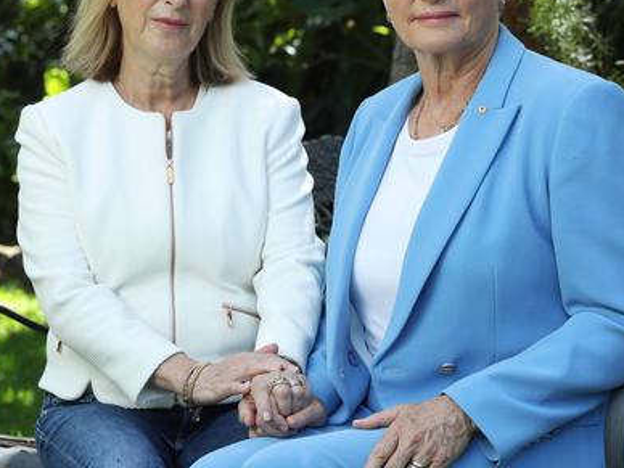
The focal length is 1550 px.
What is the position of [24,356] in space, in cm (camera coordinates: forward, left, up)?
(654, 121, -51)

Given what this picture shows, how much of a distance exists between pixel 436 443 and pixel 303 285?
0.76 metres

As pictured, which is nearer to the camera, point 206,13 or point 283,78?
point 206,13

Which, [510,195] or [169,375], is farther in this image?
[169,375]

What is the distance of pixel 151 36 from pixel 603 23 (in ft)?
11.9

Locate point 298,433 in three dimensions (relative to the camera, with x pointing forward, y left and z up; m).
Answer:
(2.85, 0.03, -0.36)

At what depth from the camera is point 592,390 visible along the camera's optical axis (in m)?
2.50

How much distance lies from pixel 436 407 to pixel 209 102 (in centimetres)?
111

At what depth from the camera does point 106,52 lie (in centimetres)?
342

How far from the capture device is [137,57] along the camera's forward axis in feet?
11.0

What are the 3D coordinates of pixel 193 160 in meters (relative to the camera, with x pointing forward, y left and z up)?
(3.31, 0.25, 0.16)

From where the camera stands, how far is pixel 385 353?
2.71m

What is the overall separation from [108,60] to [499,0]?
1.03 m

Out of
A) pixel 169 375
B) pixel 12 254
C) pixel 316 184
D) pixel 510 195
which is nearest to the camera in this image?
pixel 510 195

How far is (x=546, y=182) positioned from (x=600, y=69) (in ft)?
7.37

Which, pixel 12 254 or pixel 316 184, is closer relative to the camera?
pixel 316 184

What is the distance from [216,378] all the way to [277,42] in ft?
15.6

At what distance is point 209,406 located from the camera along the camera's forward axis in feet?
10.3

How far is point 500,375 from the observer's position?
8.22 feet

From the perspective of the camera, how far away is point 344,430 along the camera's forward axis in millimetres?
2645

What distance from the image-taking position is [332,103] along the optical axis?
7.77 metres

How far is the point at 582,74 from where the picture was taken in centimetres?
261

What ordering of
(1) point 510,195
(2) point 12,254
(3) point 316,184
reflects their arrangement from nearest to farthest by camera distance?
(1) point 510,195
(3) point 316,184
(2) point 12,254
